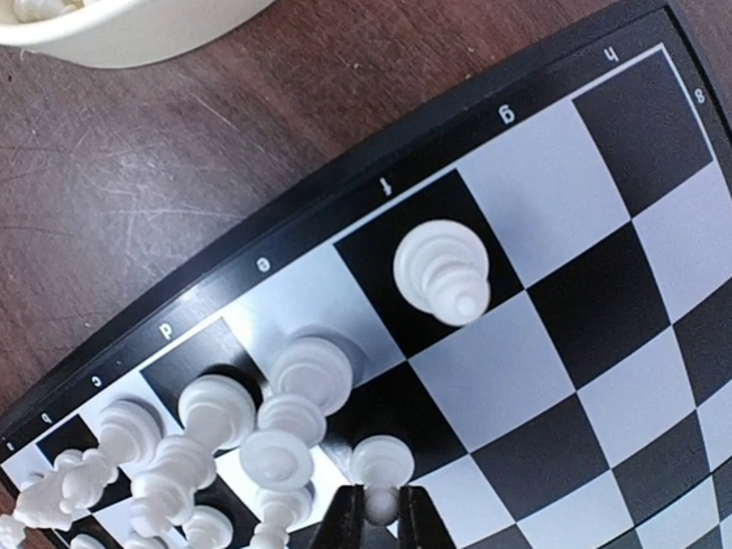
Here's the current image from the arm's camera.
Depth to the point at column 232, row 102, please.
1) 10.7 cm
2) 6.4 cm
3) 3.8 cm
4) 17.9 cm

1

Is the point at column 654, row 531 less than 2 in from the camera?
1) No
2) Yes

1

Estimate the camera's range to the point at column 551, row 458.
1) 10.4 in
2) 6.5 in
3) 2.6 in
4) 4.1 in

4

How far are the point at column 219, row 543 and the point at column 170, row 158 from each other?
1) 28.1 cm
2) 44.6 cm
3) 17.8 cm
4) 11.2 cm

4

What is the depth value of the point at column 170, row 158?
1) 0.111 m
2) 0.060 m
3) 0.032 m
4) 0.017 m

1

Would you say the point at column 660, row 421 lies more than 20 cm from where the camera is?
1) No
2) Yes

1

